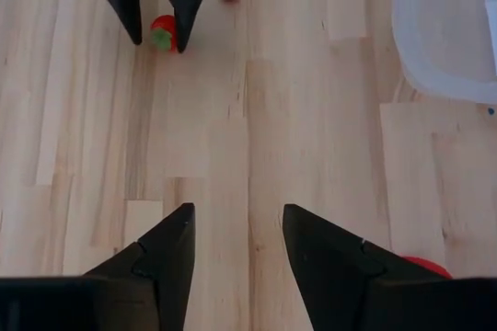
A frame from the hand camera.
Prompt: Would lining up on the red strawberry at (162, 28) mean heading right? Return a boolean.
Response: false

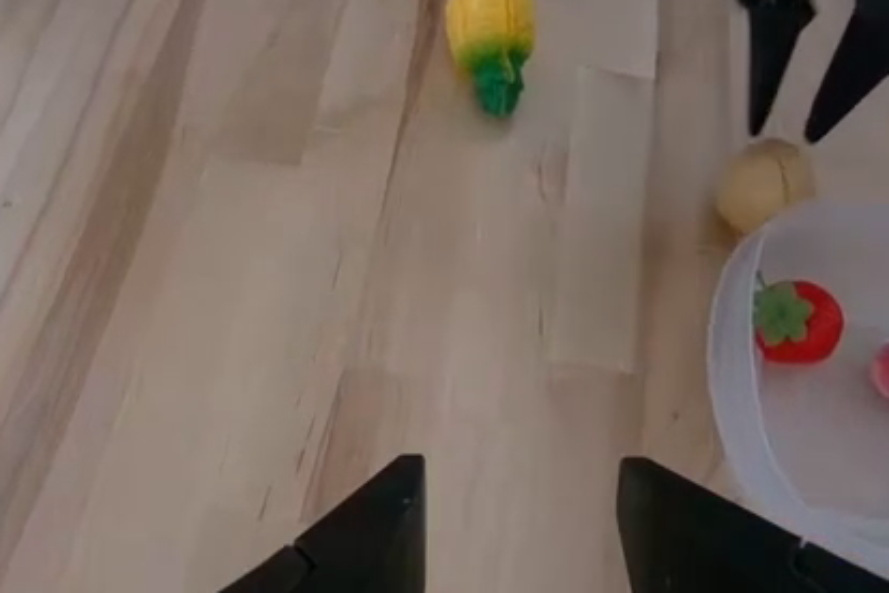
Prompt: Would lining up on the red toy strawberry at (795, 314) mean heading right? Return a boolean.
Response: true

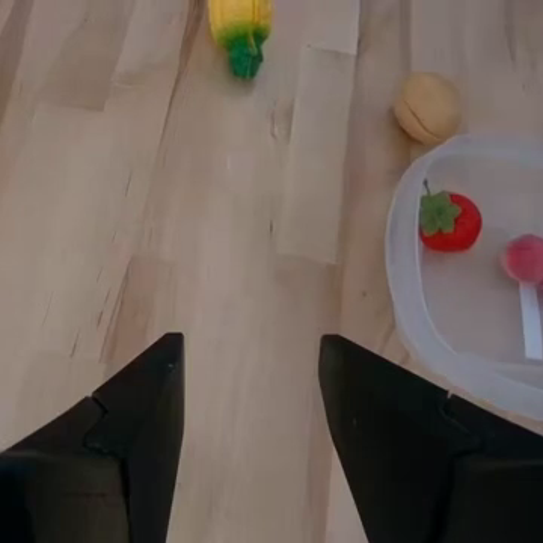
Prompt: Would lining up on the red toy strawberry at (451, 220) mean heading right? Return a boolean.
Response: true

